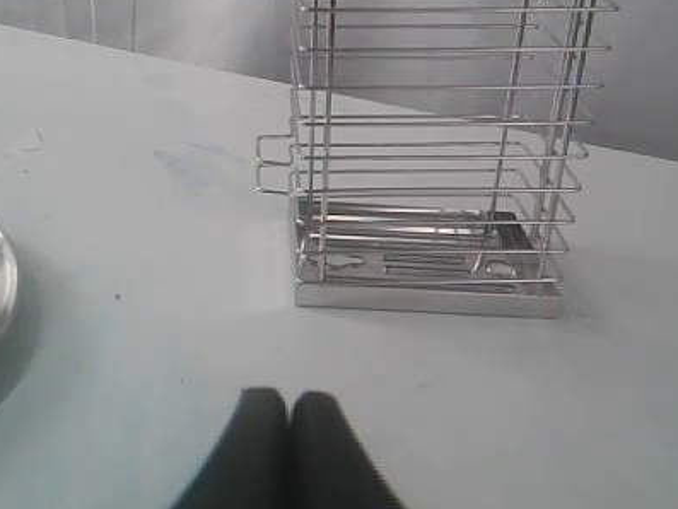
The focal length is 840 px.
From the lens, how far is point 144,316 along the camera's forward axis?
17.14 inches

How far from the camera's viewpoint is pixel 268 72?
2.582 feet

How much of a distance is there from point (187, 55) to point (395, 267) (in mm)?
429

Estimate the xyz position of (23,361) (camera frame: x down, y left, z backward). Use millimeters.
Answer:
(51, 152, -399)

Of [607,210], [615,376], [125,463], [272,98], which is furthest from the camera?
[272,98]

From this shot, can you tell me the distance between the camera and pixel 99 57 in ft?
2.554

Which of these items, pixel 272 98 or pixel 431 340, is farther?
pixel 272 98

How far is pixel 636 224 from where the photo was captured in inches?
21.74

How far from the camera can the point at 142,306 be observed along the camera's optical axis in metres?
0.442

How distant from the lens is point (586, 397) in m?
0.403

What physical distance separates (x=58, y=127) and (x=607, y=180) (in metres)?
0.407

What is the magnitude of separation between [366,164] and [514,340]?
214mm

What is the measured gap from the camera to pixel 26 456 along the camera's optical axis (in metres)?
0.348

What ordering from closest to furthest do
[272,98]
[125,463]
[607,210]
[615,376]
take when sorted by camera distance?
1. [125,463]
2. [615,376]
3. [607,210]
4. [272,98]

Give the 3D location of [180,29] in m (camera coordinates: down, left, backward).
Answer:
(-0.218, 0.154, -0.803)

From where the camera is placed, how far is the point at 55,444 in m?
0.355

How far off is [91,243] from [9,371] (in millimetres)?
119

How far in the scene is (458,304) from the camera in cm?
45.8

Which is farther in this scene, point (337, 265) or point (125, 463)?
point (337, 265)

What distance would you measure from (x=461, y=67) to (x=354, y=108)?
0.346 ft

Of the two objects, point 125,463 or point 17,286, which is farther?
point 17,286

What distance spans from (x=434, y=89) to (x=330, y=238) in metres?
0.288

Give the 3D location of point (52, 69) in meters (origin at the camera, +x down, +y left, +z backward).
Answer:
(-0.167, 0.258, -0.742)
